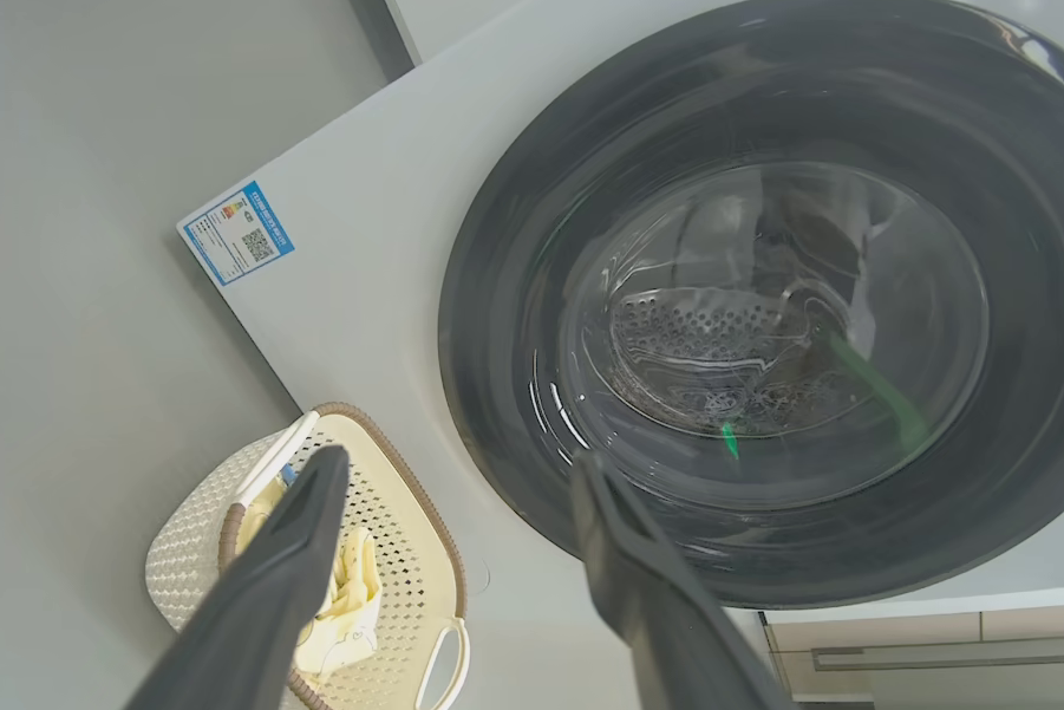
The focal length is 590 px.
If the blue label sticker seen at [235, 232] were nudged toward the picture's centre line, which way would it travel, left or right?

right

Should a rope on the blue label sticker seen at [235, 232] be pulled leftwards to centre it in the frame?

no

